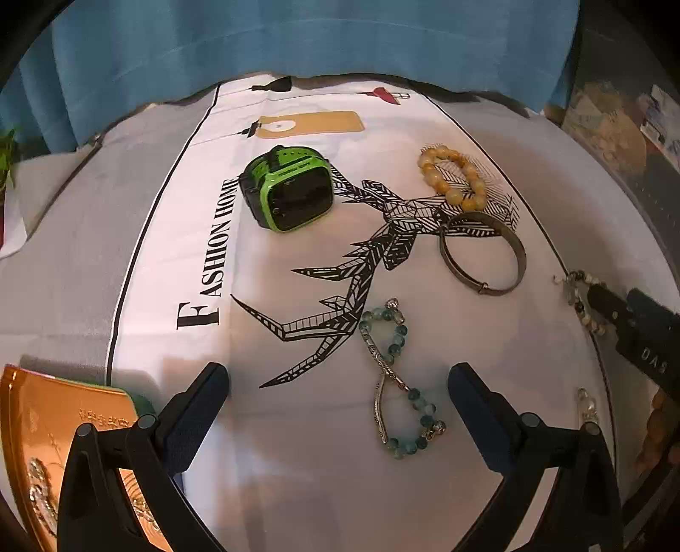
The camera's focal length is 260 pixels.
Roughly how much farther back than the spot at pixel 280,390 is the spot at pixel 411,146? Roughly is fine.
4 in

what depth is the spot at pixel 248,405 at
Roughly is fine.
4 in

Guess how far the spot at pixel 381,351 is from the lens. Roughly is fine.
5 in

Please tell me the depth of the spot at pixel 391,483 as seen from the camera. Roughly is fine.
3 in

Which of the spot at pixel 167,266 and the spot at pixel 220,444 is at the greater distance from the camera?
The spot at pixel 167,266

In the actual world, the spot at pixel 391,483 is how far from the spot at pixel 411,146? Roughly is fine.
10 in

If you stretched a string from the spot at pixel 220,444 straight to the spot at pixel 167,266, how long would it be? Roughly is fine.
4 in

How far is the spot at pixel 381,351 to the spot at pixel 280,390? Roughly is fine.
2 in

